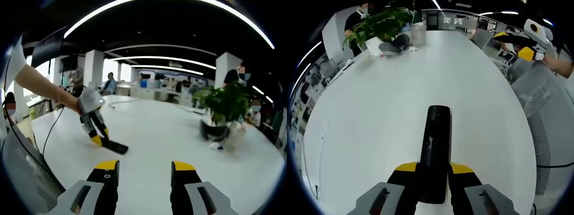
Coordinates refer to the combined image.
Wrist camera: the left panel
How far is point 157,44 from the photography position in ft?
8.627

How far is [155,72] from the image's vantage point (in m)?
4.548

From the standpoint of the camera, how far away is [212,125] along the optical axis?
1.440ft

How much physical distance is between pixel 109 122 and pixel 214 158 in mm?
539

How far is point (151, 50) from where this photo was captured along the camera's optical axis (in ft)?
10.962

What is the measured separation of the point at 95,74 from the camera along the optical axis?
3147mm

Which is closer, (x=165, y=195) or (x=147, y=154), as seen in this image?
(x=165, y=195)

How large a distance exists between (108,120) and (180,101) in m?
2.373

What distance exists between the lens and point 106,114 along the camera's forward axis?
0.601 m

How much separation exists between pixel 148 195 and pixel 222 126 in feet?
1.493

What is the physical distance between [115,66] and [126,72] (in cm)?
66.8

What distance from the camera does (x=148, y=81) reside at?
332.0cm

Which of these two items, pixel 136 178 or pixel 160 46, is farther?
pixel 160 46

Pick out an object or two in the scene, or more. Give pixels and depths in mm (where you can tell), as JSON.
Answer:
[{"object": "cable", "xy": [52, 126]}, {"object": "potted plant", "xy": [226, 103]}, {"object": "table", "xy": [161, 134], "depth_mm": 429}]

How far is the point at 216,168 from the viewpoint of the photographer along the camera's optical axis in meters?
0.222

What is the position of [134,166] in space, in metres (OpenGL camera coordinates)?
(-0.028, -0.148, -0.247)

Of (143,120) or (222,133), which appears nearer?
(222,133)

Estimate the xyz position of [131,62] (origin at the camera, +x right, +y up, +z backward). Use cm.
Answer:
(-70.0, 288.5, -458.8)
